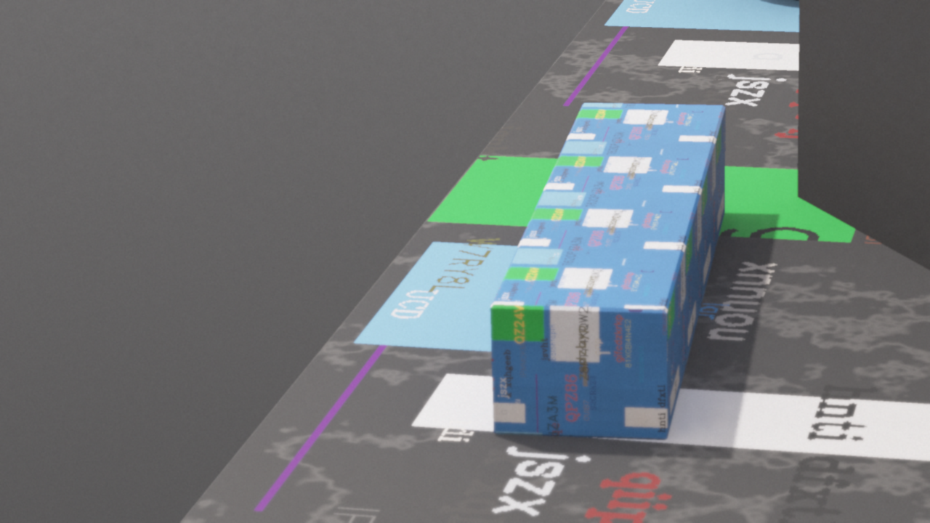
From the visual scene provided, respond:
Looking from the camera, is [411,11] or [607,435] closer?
[607,435]

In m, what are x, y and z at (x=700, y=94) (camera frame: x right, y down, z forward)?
(0.086, -0.061, 1.049)

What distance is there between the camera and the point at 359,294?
3.285 metres

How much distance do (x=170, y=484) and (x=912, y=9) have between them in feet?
6.563

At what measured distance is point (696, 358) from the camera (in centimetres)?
79.4

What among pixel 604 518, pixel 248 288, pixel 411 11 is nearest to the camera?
pixel 604 518

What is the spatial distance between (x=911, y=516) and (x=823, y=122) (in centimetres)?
24.0

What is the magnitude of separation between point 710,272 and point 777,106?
0.600 ft

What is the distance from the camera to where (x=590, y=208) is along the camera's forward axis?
807 millimetres

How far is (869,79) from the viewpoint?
2.868 ft

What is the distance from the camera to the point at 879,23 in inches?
33.99

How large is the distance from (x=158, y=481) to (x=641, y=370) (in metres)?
2.092

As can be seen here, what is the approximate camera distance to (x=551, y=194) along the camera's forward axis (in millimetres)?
821

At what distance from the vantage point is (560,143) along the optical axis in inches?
39.13

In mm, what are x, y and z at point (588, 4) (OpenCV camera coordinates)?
(196, -408, 4557)

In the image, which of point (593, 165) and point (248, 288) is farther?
point (248, 288)

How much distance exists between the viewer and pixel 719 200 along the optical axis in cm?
89.1
